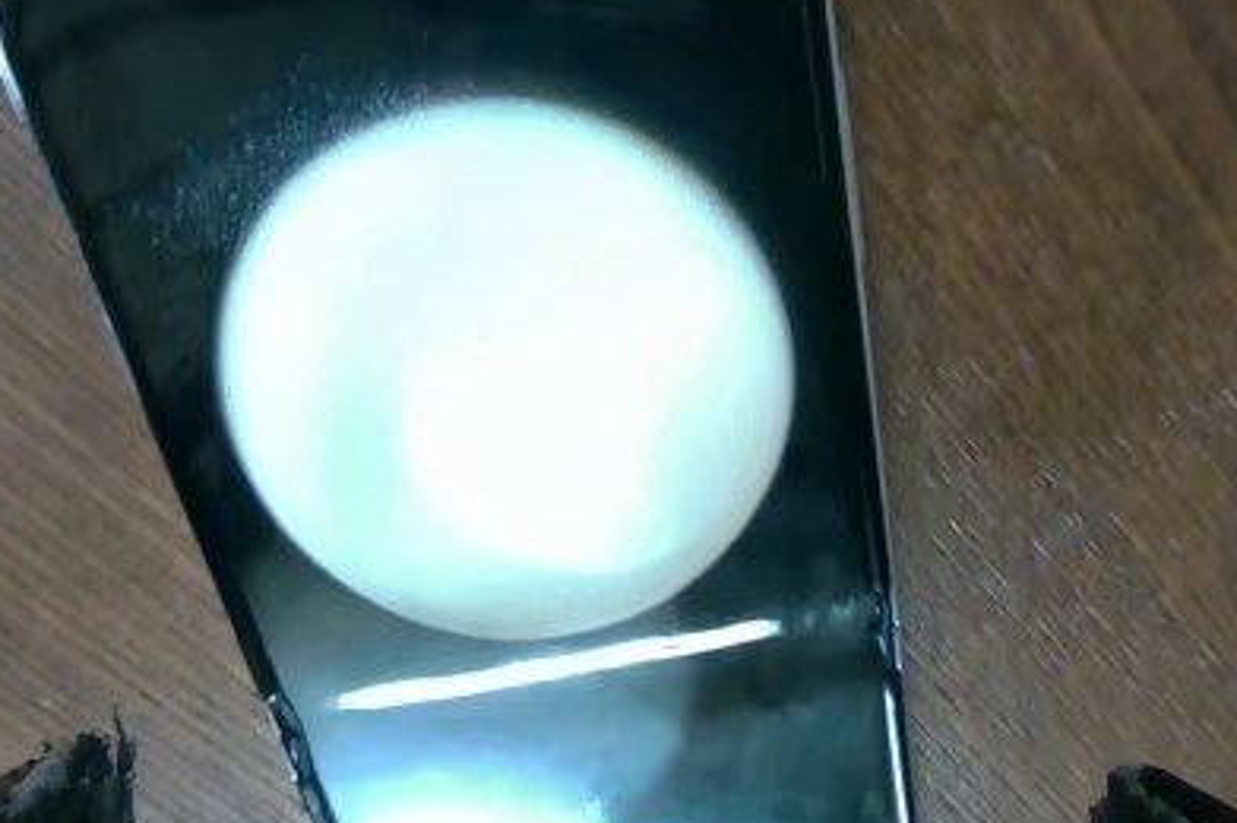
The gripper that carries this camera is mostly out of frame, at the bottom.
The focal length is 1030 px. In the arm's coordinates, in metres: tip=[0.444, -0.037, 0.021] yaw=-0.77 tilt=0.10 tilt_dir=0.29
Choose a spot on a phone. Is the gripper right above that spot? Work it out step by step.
Phone: at (612, 796)
Going straight down, the gripper lands at: (615, 660)
Error right in the picture ≈ 0.000 m
Error up in the picture ≈ -0.020 m
Picture right, in the arm's axes = (cos(yaw), sin(yaw)) = (cos(-0.77), sin(-0.77)) = (0.718, -0.696)
Picture up, in the arm's axes = (-sin(yaw), cos(yaw)) = (0.696, 0.718)
Move = error right × picture right + error up × picture up = 0.000 × (0.718, -0.696) + (-0.020) × (0.696, 0.718) = (-0.014, -0.014) m
New position = tip + move = (0.444, -0.037) + (-0.014, -0.014) = (0.430, -0.051) m
Distance to move = √((-0.014)² + (-0.014)²) = 0.01980 m
Lined up (within 0.02 m)? 0.01980 < 0.02, so yes
